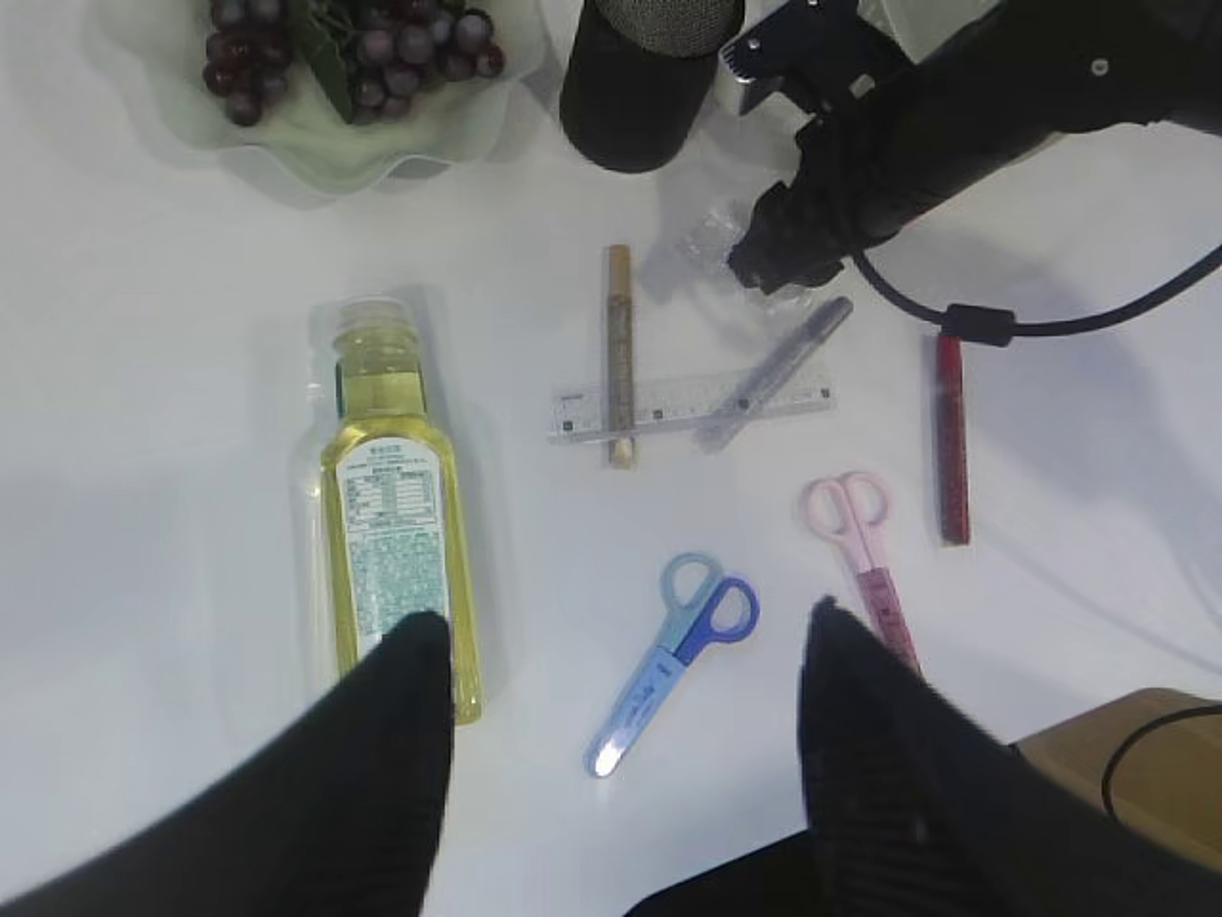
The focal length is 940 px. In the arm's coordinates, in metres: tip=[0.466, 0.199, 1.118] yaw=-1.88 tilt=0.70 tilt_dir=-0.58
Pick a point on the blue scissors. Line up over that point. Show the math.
Blue scissors: at (690, 631)
Going straight down, the gripper lands at: (455, 706)
Gap right in the image ~ 0.116 m
Gap up in the image ~ 0.037 m
Image right, in the arm's axes = (cos(yaw), sin(yaw)) = (cos(-1.88), sin(-1.88)) = (-0.304, -0.953)
Image up, in the arm's axes = (-sin(yaw), cos(yaw)) = (0.953, -0.304)
Move = gap right * image right + gap up * image up = 0.116 * (-0.304, -0.953) + 0.037 * (0.953, -0.304) = (0.000, -0.122) m
Goal = tip + move = (0.466, 0.199) + (0.000, -0.122) = (0.466, 0.077) m
Length of the move = sqrt(0.000**2 + (-0.122)**2) = 0.122 m
Already lined up (within 0.02 m)? 0.122 >= 0.02, so no
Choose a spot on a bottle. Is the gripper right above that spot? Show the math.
Bottle: at (396, 543)
Going straight down, the gripper lands at: (455, 706)
Gap right in the image ~ -0.033 m
Gap up in the image ~ 0.066 m
Image right, in the arm's axes = (cos(yaw), sin(yaw)) = (cos(-1.88), sin(-1.88)) = (-0.304, -0.953)
Image up, in the arm's axes = (-sin(yaw), cos(yaw)) = (0.953, -0.304)
Move = gap right * image right + gap up * image up = -0.033 * (-0.304, -0.953) + 0.066 * (0.953, -0.304) = (0.073, 0.011) m
Goal = tip + move = (0.466, 0.199) + (0.073, 0.011) = (0.539, 0.210) m
Length of the move = sqrt(0.073**2 + 0.011**2) = 0.074 m
Lined up (within 0.02 m)? 0.074 >= 0.02, so no
